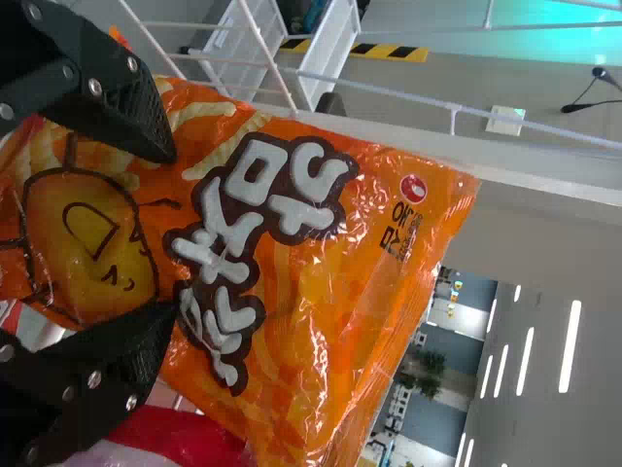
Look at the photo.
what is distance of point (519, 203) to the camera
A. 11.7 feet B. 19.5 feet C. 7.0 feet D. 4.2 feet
D
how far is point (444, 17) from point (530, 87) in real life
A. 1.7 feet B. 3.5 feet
A
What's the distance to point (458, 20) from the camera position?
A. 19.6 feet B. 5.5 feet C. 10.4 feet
B
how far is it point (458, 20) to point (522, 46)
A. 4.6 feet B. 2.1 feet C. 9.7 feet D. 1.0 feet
D
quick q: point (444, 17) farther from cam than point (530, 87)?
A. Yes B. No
A
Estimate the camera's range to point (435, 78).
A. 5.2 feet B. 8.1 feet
A
